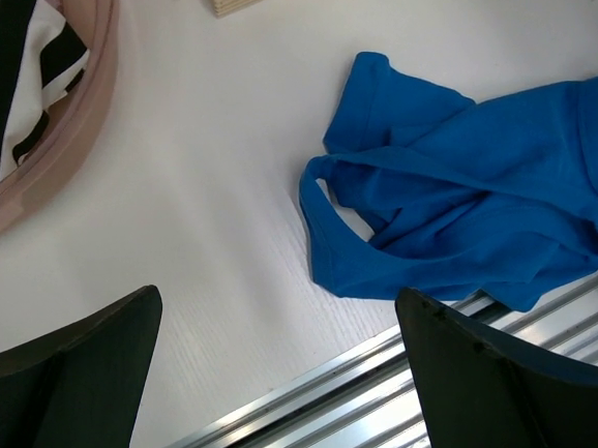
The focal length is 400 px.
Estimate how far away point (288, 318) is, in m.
0.354
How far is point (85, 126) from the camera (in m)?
0.264
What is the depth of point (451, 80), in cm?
37.2
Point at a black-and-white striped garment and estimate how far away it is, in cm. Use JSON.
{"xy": [20, 57], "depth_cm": 27.1}
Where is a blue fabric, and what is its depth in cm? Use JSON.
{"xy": [488, 196], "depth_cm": 32.4}
